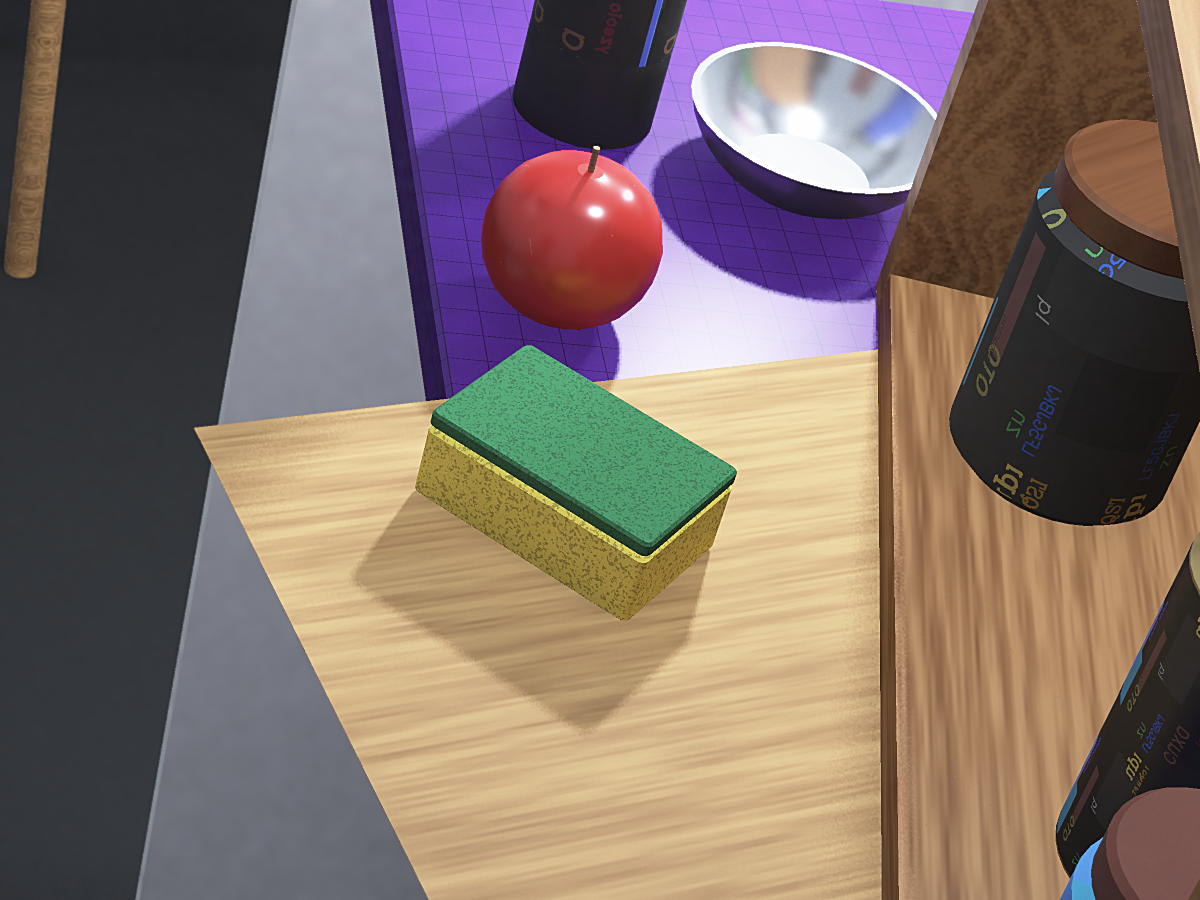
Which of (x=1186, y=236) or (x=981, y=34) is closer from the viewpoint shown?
(x=1186, y=236)

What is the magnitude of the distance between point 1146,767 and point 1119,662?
0.130 meters

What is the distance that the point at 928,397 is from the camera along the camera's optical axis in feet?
3.170

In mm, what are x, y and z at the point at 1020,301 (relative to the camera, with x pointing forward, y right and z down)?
(892, 143, -51)

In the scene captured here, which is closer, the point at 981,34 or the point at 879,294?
the point at 981,34

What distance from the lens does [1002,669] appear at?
85.8 cm

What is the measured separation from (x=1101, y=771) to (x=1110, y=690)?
0.098 metres

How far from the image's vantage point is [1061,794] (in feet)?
2.684

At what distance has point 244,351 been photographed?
150.2 cm

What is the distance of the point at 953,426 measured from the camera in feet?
3.084

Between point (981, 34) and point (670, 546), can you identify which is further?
point (981, 34)

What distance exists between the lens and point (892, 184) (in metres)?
1.091

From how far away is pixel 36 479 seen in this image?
2150 millimetres

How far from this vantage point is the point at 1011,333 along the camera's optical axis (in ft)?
2.948

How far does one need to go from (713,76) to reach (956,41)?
0.179 m

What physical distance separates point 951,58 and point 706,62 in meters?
0.170

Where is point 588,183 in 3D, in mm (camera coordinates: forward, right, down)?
(944, -4, -96)

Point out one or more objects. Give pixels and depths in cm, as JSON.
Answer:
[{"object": "sponge", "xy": [574, 480], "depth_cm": 85.3}, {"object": "jar", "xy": [1087, 342], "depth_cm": 87.5}]
